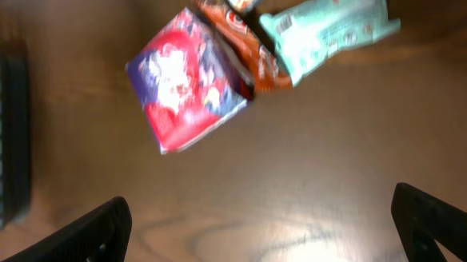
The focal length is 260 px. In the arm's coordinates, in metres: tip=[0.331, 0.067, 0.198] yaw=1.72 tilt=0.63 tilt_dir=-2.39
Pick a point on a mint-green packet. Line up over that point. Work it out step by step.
Mint-green packet: at (338, 22)
Where the gripper would land: (325, 162)
Error right in the picture ≈ 0.020 m
Error up in the picture ≈ 0.138 m
Picture right, in the arm's axes = (cos(yaw), sin(yaw)) = (cos(1.72), sin(1.72)) = (-0.149, 0.989)
Picture up, in the arm's axes = (-sin(yaw), cos(yaw)) = (-0.989, -0.149)
Move = error right · picture right + error up · picture up = 0.020 · (-0.149, 0.989) + 0.138 · (-0.989, -0.149) = (-0.139, -0.001) m
Goal = tip + move = (0.331, 0.067) + (-0.139, -0.001) = (0.192, 0.066) m
Length of the move = √((-0.139)² + (-0.001)²) = 0.139 m
Already lined up (within 0.02 m)? 0.139 ≥ 0.02, so no
